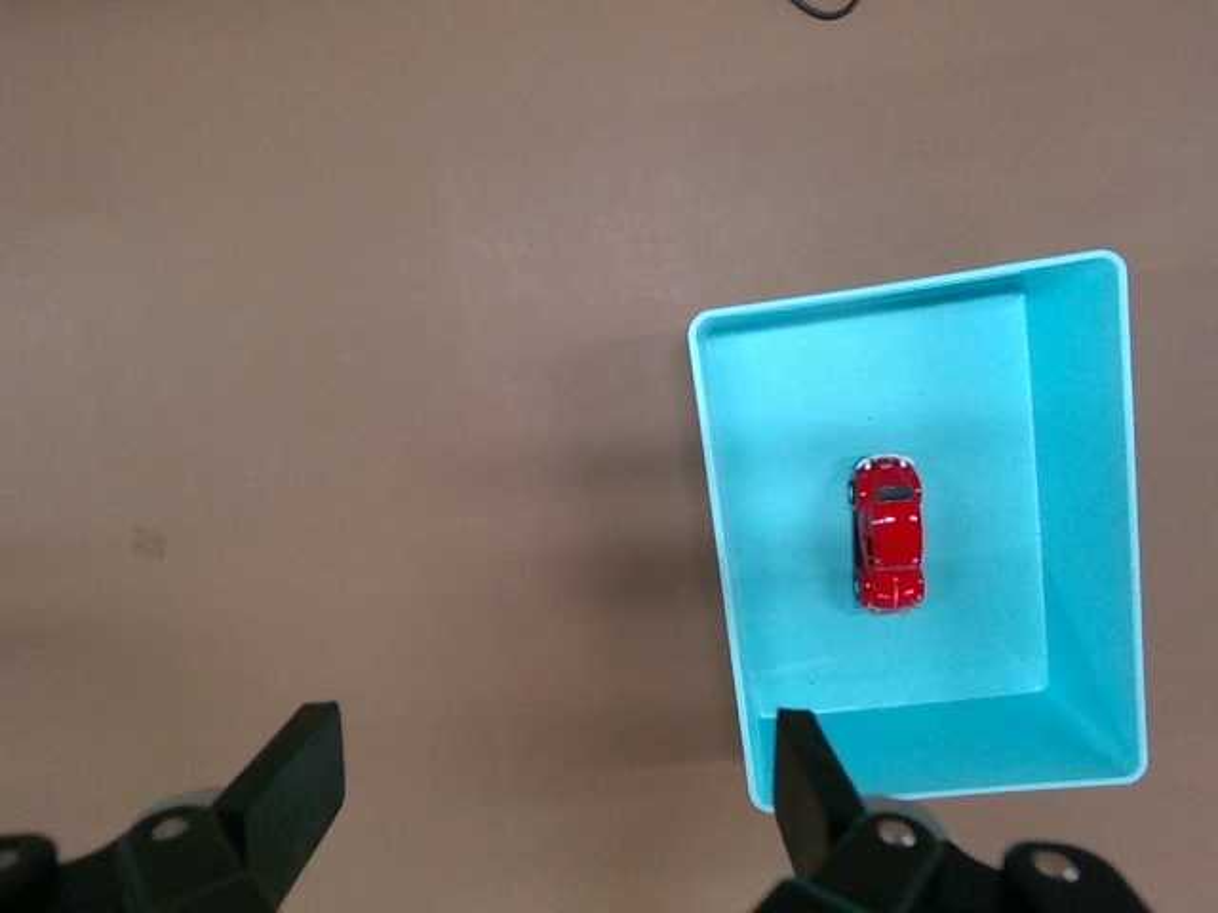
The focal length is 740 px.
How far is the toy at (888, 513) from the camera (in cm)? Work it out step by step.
True span ~ 10.7 cm
Edges: (886, 456), (892, 610)
Span in pixels = sqrt((892 - 886)**2 + (610 - 456)**2) = 154 px
Distance from the camera = focal length * true span / span in pixels = 740 * 10.7 / 154 = 51.4 cm
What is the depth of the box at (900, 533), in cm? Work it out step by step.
True span ~ 25.8 cm
Edges: (717, 548), (1137, 516)
Span in pixels = sqrt((1137 - 717)**2 + (548 - 516)**2) = 421 px
Distance from the camera = focal length * true span / span in pixels = 740 * 25.8 / 421 = 45.3 cm
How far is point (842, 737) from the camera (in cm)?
52.7
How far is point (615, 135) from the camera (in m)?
0.506
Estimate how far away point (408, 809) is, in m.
0.605
